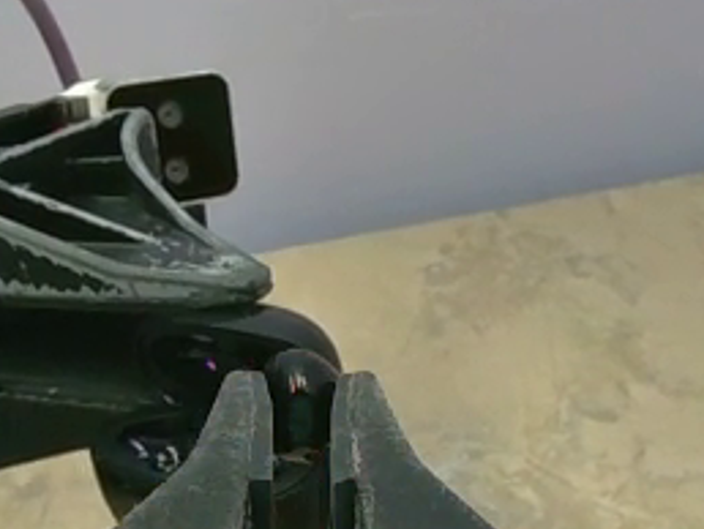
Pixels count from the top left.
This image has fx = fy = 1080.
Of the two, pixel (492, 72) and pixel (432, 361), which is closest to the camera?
Pixel (432, 361)
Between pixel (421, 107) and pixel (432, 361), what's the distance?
~197 millimetres
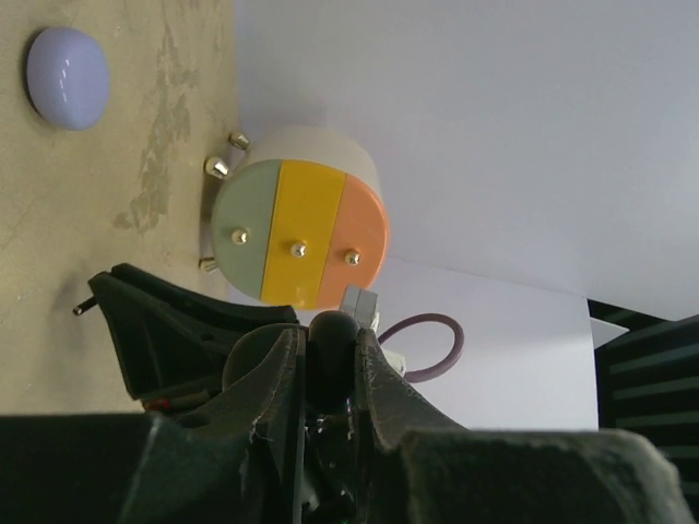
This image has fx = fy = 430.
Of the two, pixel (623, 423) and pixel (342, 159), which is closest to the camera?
Pixel (342, 159)
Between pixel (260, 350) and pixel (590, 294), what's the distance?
~1175 millimetres
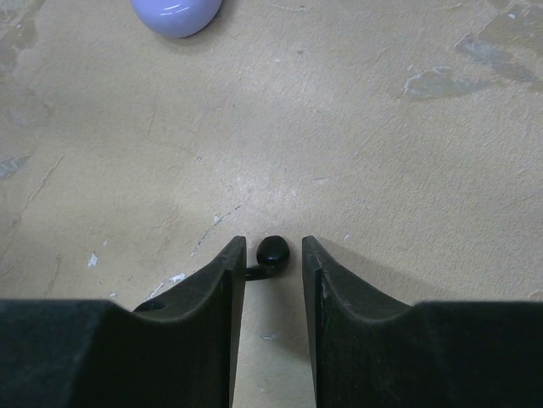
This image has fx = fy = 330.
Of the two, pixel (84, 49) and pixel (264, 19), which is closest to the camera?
Pixel (264, 19)
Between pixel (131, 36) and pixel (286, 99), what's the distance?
~101 millimetres
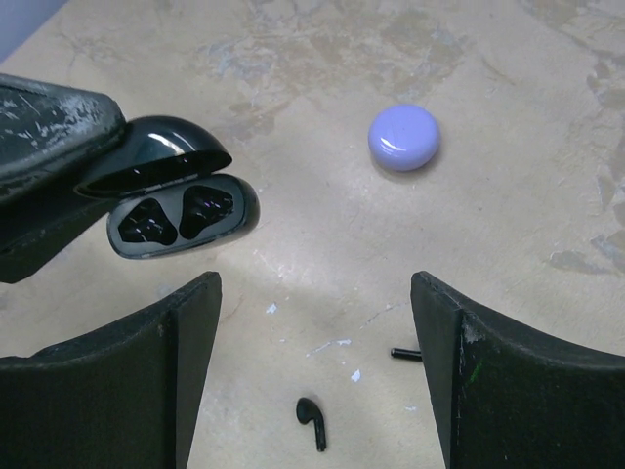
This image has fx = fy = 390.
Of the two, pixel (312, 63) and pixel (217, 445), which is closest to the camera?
Pixel (217, 445)
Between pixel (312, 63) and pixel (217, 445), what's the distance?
~297 millimetres
